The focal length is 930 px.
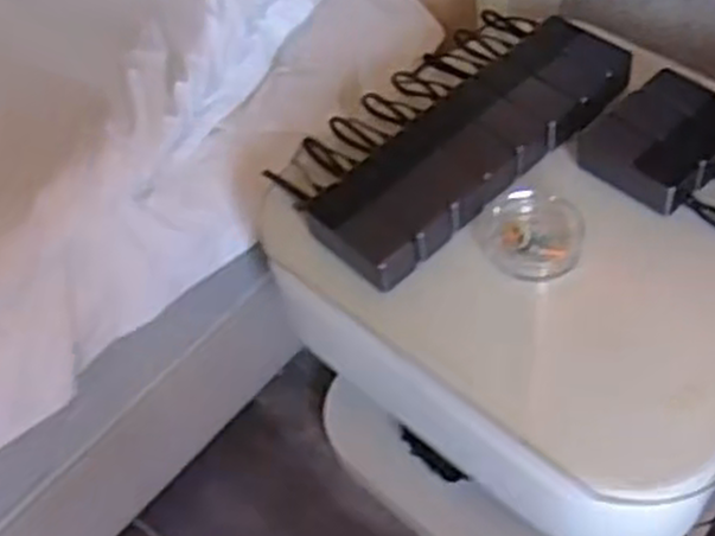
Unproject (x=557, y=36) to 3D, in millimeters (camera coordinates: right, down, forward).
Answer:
(240, -278, 1093)

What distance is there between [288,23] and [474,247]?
435 millimetres

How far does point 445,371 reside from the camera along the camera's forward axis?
0.980 m

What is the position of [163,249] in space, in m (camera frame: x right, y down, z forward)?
(-0.231, -0.023, 1.135)

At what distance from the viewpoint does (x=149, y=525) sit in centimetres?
138.7

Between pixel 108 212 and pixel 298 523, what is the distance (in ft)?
1.832

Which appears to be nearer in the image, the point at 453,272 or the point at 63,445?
the point at 453,272

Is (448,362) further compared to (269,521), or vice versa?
(269,521)

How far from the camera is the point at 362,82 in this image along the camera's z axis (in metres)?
1.261

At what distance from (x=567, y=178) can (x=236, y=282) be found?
1.480 ft

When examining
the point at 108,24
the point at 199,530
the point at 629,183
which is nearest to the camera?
the point at 629,183

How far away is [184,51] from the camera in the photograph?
3.721ft

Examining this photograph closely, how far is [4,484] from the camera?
3.586 ft

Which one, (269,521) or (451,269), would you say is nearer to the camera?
(451,269)

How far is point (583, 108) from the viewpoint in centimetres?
104.2

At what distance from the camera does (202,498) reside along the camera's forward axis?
141.5cm

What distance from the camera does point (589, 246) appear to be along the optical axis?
3.268ft

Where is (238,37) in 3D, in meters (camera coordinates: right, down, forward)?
(-0.148, -0.289, 1.171)

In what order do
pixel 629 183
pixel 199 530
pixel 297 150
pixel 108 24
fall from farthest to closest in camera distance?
1. pixel 199 530
2. pixel 108 24
3. pixel 297 150
4. pixel 629 183

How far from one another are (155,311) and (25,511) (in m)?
0.280

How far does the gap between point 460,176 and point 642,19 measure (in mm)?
472

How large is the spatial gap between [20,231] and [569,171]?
60.5 centimetres

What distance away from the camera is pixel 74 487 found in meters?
1.193
